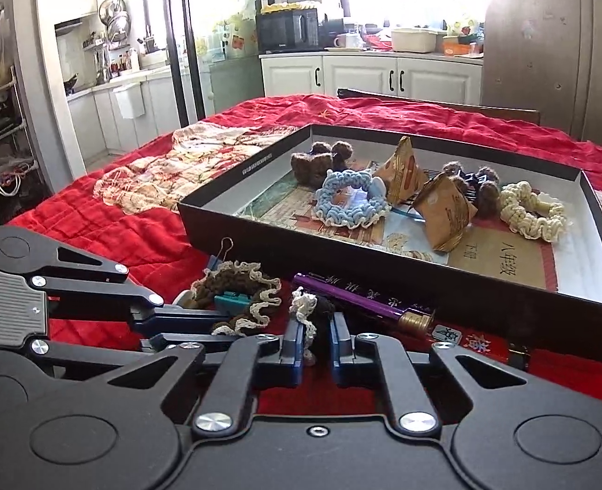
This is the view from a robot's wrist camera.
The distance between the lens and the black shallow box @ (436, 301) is 17.8 centimetres.
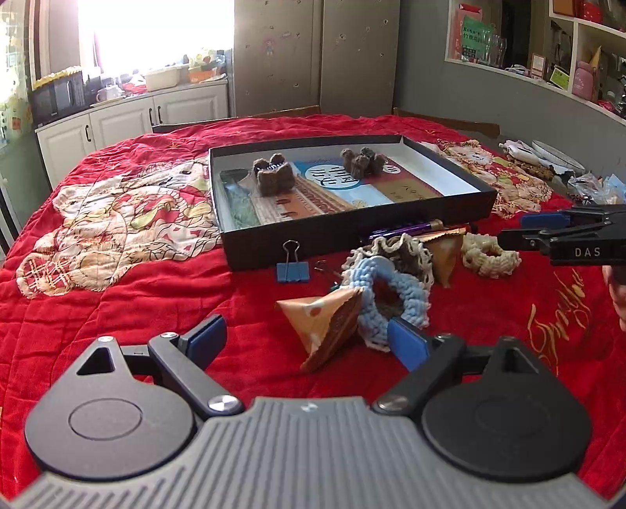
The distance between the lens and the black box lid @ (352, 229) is 25.1 centimetres.
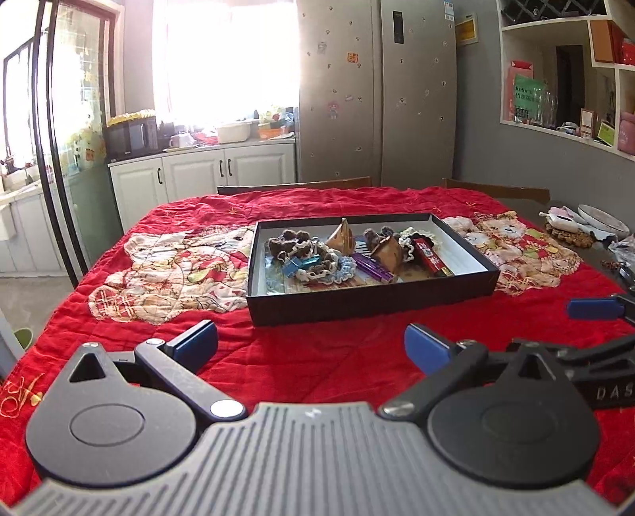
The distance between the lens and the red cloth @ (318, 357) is 27.7 centimetres.
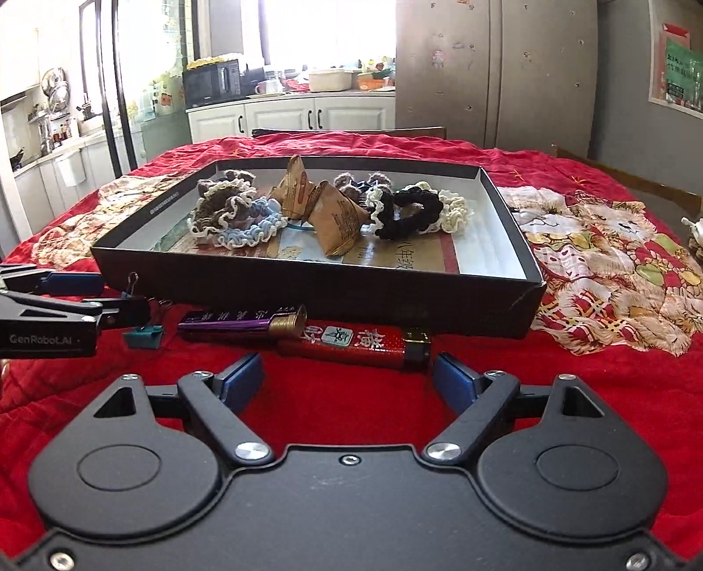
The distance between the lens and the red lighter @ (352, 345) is 16.3 centimetres.
